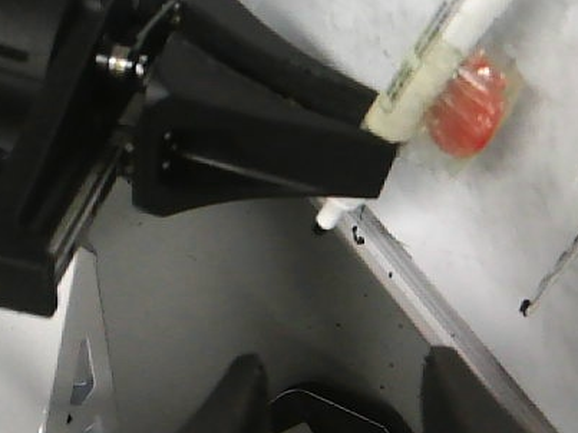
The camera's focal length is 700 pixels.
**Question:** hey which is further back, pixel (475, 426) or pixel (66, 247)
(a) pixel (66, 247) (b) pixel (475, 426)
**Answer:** (a) pixel (66, 247)

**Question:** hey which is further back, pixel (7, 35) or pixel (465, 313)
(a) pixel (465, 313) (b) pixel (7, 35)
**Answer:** (a) pixel (465, 313)

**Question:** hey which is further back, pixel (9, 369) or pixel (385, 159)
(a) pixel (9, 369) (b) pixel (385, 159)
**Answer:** (a) pixel (9, 369)

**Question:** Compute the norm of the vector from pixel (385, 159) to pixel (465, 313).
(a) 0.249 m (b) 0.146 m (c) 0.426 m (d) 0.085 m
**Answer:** (d) 0.085 m

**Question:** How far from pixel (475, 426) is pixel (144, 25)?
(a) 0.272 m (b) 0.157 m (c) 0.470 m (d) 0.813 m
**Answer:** (b) 0.157 m

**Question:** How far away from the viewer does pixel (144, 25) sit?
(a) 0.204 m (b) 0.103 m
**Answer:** (a) 0.204 m

